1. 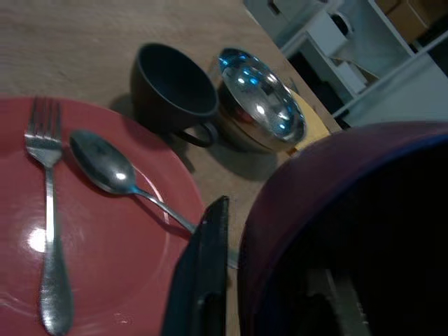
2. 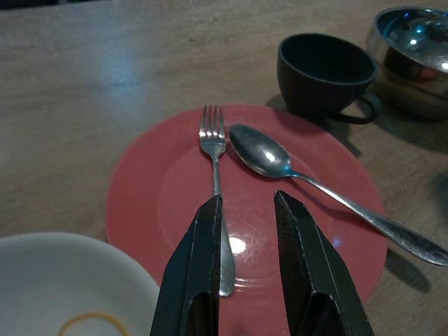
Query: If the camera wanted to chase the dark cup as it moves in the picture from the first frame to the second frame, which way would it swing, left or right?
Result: right
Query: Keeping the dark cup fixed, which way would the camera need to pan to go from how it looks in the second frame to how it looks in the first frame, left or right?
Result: right
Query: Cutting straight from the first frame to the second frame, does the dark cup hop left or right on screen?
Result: right
